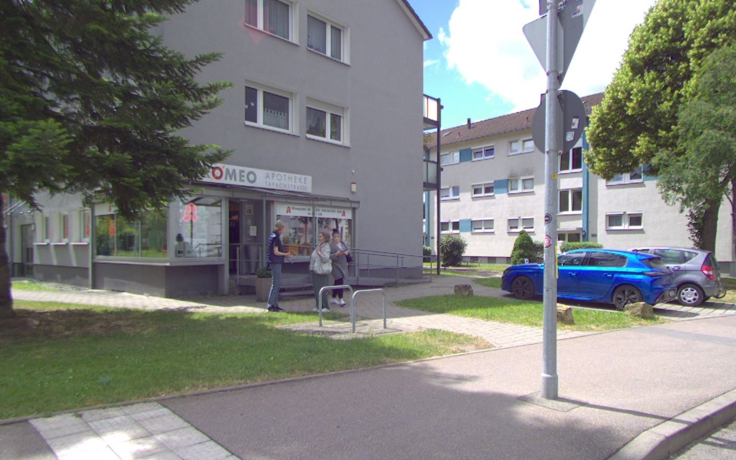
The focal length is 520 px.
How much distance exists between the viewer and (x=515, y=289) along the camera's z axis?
14.4m

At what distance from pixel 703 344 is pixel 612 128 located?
759 inches

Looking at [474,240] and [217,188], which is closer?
[217,188]

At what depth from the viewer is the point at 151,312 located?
9.86 meters

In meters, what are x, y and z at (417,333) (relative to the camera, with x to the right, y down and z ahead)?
(0.78, 1.58, 8.20)

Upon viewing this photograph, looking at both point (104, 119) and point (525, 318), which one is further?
point (525, 318)

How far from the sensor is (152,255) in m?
13.3

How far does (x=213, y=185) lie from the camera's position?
46.0 feet

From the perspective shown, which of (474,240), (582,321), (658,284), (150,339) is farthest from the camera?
(474,240)

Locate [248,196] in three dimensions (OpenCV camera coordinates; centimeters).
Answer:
(-345, -91, 1488)

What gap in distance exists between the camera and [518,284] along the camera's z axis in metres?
14.3

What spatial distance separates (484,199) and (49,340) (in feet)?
114

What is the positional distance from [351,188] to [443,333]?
416 inches

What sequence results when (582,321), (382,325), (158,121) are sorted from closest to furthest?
(158,121) → (382,325) → (582,321)

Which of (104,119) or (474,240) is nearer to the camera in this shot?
(104,119)

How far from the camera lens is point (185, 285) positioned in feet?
43.8

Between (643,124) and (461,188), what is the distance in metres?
16.8

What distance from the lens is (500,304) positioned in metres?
12.1

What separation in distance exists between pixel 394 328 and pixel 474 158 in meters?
32.7

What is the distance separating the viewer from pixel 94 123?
8576 mm

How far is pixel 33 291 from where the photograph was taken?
14.5 meters

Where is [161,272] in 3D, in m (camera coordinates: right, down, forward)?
(-5.30, 1.05, 13.13)

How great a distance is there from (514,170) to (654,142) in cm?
1465
